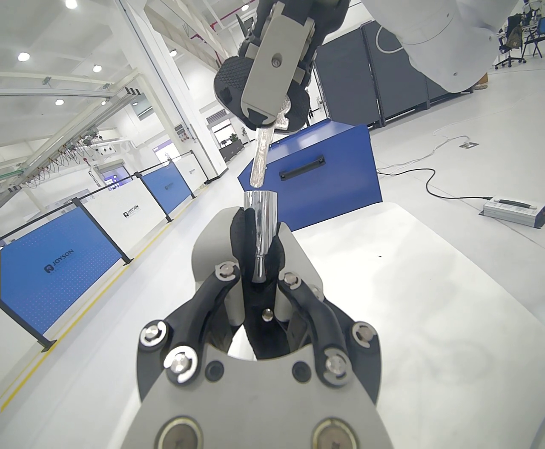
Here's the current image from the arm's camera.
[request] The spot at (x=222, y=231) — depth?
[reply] 0.097 meters
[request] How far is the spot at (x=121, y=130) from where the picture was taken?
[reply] 5.481 meters
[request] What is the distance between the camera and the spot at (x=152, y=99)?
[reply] 4.684 meters
